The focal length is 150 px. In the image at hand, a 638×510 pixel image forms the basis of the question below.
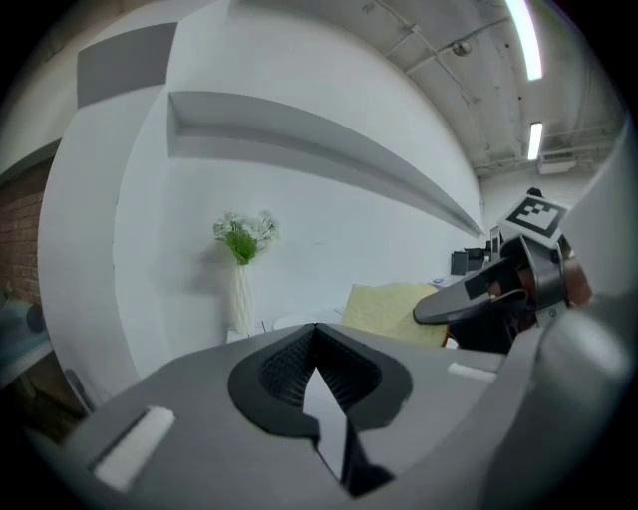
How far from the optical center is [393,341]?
7.7cm

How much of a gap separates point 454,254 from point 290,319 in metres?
1.851

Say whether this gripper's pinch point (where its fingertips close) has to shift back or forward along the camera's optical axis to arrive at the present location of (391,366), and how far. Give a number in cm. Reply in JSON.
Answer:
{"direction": "back", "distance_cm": 5.7}

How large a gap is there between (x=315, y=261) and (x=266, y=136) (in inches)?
20.53

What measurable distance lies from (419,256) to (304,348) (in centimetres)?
116.5

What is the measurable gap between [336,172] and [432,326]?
0.661m

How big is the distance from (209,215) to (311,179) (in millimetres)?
393

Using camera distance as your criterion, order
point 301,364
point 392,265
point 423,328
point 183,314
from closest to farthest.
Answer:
point 301,364
point 423,328
point 183,314
point 392,265

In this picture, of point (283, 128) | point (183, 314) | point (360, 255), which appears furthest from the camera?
point (360, 255)

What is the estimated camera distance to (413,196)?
0.937 metres

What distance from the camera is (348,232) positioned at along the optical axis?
660 millimetres

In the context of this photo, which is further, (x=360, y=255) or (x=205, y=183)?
(x=360, y=255)

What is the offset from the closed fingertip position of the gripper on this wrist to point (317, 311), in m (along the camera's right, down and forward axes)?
(-0.014, 0.190, 0.486)

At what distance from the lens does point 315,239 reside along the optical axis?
58.5 cm

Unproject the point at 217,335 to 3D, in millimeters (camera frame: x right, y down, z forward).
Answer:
(-342, 281, 415)

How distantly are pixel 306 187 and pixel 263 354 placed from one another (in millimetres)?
579

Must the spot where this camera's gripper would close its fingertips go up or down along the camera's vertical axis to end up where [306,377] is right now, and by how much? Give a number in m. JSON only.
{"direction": "down", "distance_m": 0.035}

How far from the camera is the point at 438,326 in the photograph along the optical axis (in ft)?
0.359

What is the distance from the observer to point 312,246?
579 mm

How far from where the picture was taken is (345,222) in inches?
25.63

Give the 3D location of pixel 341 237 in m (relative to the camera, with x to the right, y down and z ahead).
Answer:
(0.097, -0.065, 0.643)

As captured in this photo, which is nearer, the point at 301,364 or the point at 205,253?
the point at 301,364

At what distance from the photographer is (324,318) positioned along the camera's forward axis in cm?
53.0

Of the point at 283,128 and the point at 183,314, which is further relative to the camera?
the point at 283,128

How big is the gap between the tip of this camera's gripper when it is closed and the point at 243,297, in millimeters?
358

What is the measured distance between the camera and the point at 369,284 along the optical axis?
73.6cm

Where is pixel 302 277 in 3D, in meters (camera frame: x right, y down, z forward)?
(-0.062, 0.095, 0.565)
